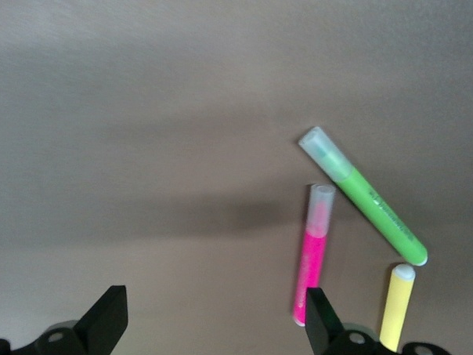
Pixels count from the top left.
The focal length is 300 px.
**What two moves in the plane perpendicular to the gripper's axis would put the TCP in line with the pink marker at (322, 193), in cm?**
right 7.0cm and up 5.7cm

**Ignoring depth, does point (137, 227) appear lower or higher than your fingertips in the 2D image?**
higher

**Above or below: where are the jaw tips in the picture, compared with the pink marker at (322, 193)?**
below

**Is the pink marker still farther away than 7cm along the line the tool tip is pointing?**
no

